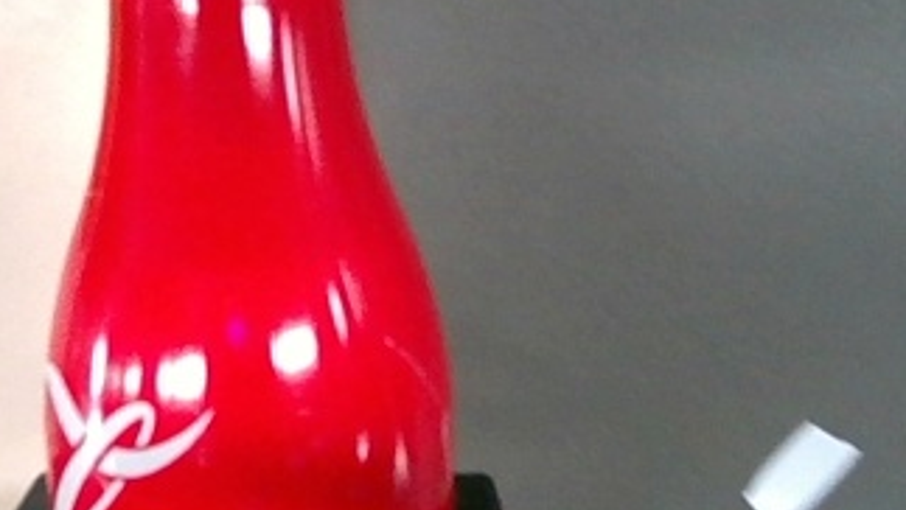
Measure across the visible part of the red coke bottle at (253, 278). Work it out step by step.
True size ~ 4.0 cm
Edge pixels: (65, 278), (427, 278)
Apparent size = 427 - 65 = 362 px
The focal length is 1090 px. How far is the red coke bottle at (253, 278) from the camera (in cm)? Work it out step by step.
Distance = focal length * true size / apparent size = 1090 * 4.0 / 362 = 12.0 cm
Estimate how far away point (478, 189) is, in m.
0.268
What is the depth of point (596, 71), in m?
0.262
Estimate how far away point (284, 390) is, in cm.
11.1
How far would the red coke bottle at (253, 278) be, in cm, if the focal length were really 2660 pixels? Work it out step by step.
Distance = focal length * true size / apparent size = 2660 * 4.0 / 362 = 29.4 cm
